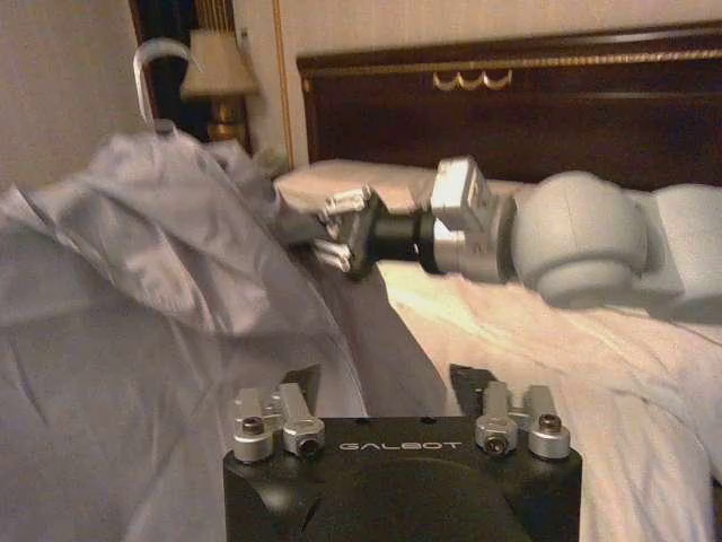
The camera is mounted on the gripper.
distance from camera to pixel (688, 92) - 1.34 m
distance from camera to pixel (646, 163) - 1.48 m
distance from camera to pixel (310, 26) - 2.22 m
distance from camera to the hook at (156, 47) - 3.17 m
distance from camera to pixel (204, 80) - 2.33 m
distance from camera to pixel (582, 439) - 0.62 m
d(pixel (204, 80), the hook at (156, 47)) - 1.22 m
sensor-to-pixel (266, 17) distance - 2.39 m
